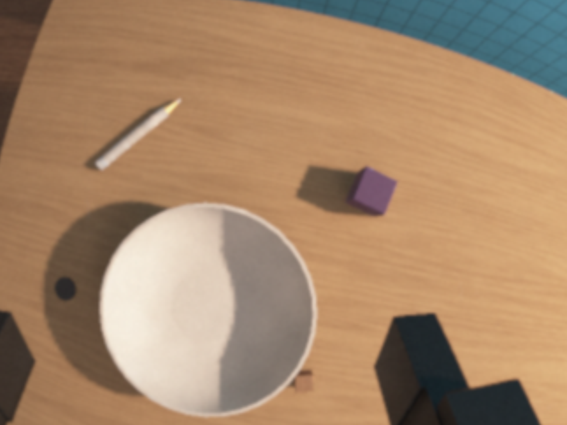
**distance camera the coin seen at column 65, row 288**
~13.7 inches

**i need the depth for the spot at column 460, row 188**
~15.1 inches

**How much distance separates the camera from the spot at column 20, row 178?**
~14.0 inches

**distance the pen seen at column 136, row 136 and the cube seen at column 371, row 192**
~8.8 inches

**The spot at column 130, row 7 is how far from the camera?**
~14.8 inches

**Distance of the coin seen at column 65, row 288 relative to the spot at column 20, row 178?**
~5.1 inches

